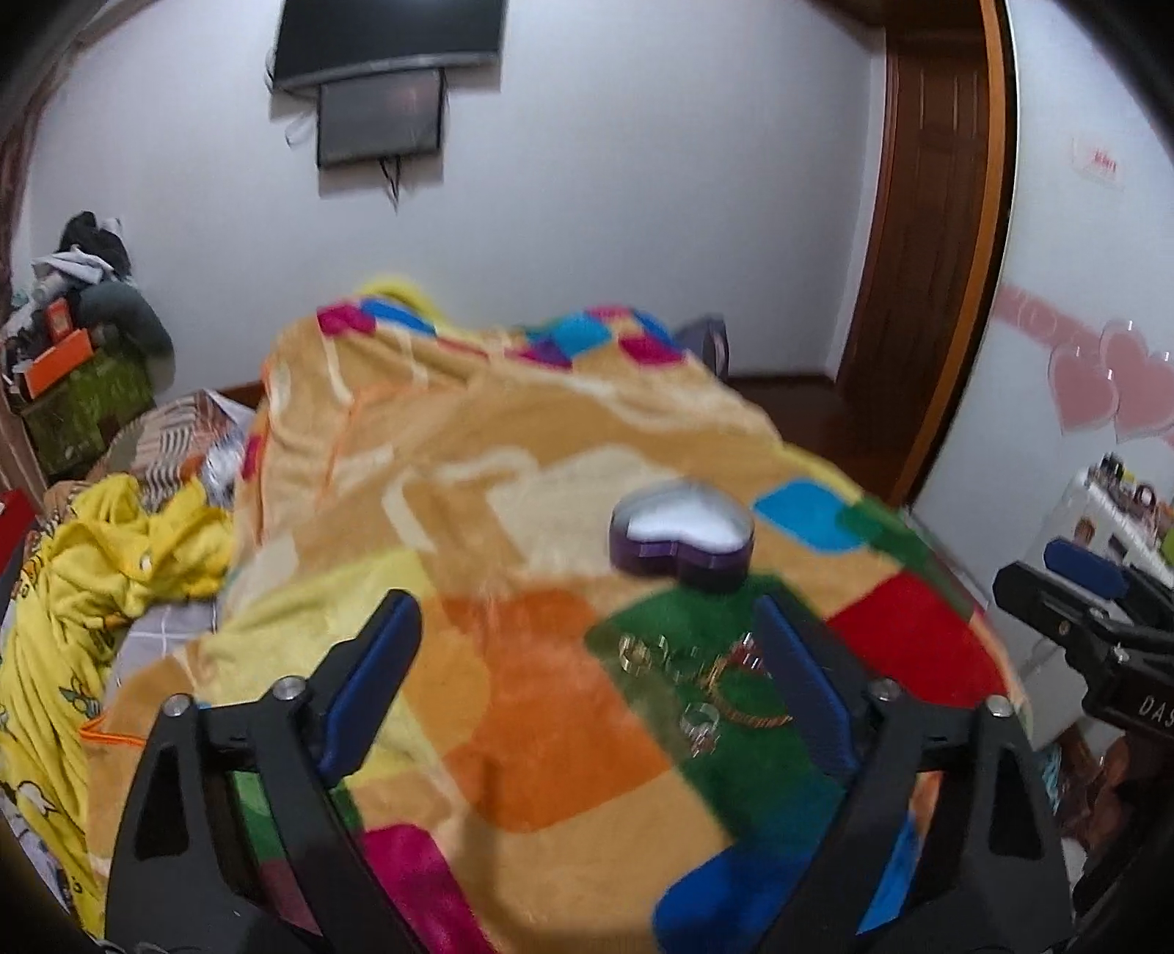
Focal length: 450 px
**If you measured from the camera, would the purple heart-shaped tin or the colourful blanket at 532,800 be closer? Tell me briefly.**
The colourful blanket, by the look of it.

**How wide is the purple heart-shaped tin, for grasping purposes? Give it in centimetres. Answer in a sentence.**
I'd estimate 10.2 centimetres.

